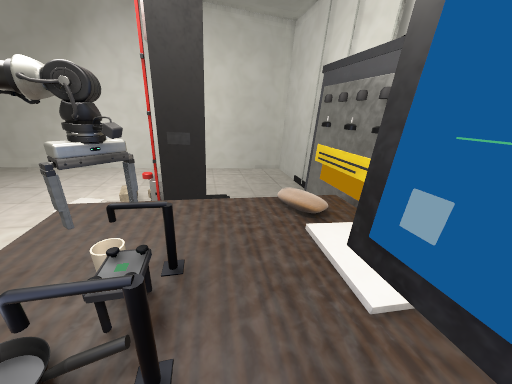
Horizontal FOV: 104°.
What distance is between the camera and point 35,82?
332 millimetres

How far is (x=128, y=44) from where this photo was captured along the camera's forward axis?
3441 mm

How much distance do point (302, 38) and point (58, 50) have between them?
416.0 centimetres

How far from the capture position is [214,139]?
4.372 metres

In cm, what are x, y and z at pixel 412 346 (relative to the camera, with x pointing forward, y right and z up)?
(43.2, 34.0, -33.6)

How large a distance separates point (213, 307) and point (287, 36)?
4.945 meters

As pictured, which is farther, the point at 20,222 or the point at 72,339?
the point at 20,222

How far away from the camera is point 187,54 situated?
1.432 meters

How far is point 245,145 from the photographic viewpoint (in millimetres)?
4591

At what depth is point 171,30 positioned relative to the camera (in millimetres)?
1361

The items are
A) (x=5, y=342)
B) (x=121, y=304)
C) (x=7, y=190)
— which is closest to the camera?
(x=5, y=342)

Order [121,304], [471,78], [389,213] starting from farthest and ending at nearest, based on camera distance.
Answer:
[121,304] > [389,213] > [471,78]

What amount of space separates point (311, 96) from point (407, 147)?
3.622m

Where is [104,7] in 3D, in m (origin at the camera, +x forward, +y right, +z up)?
(3.204, -2.443, 2.975)

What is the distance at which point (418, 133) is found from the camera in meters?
0.269

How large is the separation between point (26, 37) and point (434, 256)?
539.1 centimetres

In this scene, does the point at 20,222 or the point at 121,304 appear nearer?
the point at 121,304

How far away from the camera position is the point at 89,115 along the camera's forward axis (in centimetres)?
38.4

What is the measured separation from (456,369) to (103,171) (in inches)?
190.69

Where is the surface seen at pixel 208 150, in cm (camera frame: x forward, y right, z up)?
(442.7, -105.8, 92.5)

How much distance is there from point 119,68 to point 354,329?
15.656 ft

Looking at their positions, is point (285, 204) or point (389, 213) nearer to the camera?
point (389, 213)

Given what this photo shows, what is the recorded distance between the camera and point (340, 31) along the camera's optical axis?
2700mm
